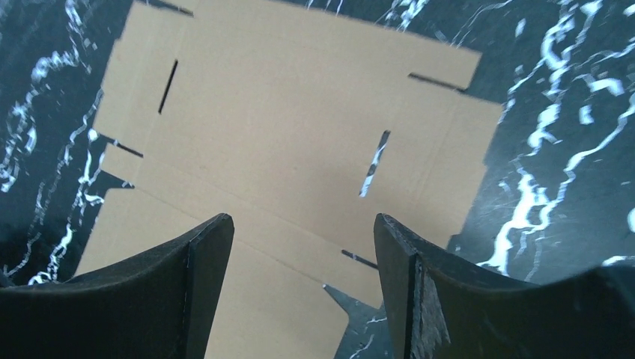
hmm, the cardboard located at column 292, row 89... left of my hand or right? From what I can see, left.
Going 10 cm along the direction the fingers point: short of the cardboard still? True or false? True.
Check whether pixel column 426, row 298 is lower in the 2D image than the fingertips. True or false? True.
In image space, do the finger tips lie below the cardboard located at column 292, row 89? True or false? True.
